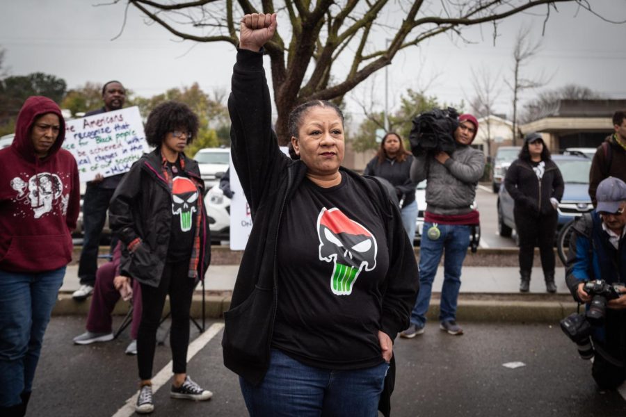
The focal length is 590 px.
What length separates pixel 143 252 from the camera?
3.95 meters

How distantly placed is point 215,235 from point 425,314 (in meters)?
5.72

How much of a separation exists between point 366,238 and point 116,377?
3.30 metres

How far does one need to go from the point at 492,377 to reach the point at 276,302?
3.10m

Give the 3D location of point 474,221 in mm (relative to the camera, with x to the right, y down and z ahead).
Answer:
(1545, 123, 5598)

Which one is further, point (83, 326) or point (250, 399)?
point (83, 326)

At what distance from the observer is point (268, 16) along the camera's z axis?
2146 millimetres

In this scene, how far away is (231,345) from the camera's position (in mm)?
2248

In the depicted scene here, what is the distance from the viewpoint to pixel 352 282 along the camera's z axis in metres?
2.26

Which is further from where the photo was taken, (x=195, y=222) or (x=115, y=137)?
(x=115, y=137)

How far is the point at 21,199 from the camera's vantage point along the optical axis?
361cm

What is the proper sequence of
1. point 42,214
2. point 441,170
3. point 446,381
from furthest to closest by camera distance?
point 441,170 > point 446,381 > point 42,214

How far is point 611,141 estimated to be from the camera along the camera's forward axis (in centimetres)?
563

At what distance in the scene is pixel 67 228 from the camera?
4047 millimetres

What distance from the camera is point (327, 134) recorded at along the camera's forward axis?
2.33 meters

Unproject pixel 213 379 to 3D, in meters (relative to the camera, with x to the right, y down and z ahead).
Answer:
(-0.81, 1.38, 4.73)

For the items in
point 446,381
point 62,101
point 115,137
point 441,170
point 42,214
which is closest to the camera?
point 42,214

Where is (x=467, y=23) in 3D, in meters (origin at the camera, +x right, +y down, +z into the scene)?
(1.63, -1.96, 6.19)

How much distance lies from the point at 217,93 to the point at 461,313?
159 feet

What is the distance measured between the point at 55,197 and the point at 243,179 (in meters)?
2.01

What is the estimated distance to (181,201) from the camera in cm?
416

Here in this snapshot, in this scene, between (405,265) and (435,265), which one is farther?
(435,265)

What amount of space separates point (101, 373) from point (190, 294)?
49.8 inches
